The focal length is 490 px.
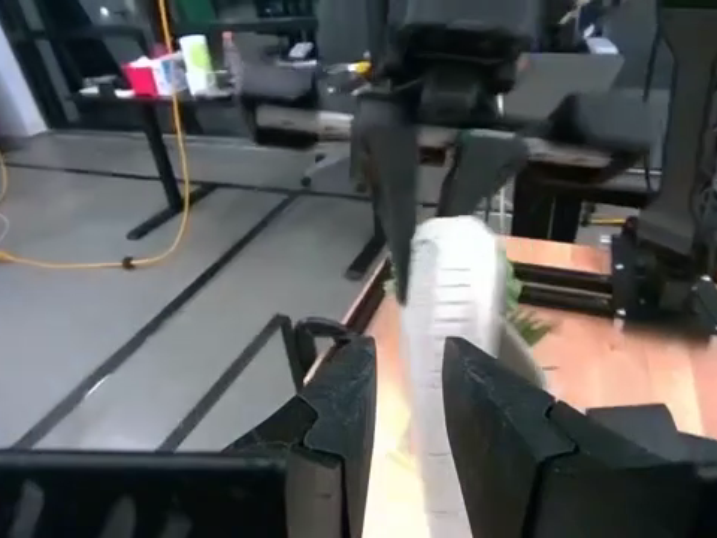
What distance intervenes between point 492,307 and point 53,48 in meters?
5.29

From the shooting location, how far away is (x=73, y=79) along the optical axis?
4393 mm

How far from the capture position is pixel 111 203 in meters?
3.28

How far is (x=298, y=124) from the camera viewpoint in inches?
9.15

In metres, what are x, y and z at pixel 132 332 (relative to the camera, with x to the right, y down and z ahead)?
(-0.983, 0.276, 2.110)

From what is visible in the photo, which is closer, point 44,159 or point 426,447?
point 426,447

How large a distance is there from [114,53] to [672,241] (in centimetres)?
473.7

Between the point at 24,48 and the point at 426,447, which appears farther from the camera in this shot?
the point at 24,48

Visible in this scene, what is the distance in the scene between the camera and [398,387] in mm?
555

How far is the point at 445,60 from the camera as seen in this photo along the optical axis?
0.692 ft

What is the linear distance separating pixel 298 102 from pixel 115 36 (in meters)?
4.73

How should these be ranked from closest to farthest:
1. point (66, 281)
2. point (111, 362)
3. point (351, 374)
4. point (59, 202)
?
point (351, 374) → point (111, 362) → point (66, 281) → point (59, 202)

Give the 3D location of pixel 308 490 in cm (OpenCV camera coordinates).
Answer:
(-0.4, 1.7, 3.6)

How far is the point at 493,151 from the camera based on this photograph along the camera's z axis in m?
0.22

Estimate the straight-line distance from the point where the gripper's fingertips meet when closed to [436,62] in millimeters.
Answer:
154

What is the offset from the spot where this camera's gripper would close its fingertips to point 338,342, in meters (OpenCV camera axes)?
(-0.037, 0.072, 0.493)

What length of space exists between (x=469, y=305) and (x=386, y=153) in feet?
0.31

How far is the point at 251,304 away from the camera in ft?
7.27

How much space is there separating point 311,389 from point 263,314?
2.11 meters

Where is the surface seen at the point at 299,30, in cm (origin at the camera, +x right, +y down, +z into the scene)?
(-41.1, -166.5, 339.0)

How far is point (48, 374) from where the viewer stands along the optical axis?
1.92 metres

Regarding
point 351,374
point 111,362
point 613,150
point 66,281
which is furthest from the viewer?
point 66,281

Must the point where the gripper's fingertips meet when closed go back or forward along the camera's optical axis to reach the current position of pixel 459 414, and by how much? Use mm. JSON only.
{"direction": "back", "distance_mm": 19}

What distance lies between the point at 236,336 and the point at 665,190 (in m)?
1.77

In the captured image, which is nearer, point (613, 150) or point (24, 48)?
point (613, 150)

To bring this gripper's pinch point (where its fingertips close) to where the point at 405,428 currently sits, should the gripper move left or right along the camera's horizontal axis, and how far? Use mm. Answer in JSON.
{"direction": "right", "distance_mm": 38}

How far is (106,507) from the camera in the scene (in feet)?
0.12
